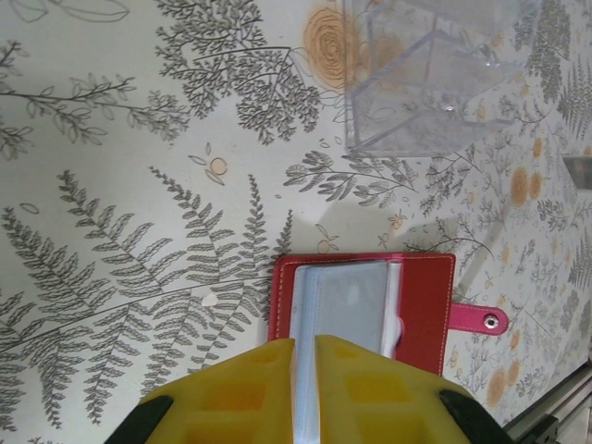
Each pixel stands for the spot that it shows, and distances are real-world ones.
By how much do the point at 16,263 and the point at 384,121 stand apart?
18.7cm

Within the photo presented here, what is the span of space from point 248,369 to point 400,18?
22.2 centimetres

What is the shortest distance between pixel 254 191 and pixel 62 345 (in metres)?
0.094

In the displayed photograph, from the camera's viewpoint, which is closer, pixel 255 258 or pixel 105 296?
pixel 105 296

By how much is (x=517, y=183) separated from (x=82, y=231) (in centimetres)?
36.5

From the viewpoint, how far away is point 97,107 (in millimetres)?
124

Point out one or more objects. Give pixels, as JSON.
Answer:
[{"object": "clear plastic box", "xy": [425, 83]}]

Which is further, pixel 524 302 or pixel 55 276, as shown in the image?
pixel 524 302

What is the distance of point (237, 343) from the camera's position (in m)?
0.168

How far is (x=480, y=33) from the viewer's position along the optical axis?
0.902ft

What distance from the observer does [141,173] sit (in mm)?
135

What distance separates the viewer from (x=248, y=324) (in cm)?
17.1

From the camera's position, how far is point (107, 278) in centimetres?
13.1

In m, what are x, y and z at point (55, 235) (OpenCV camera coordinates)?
(-0.082, 0.004, 0.120)

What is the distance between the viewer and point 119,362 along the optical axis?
0.449ft

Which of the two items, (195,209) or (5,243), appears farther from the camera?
(195,209)

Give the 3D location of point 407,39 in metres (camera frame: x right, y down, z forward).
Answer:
(0.067, -0.114, 0.222)

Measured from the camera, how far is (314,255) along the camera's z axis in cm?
18.9
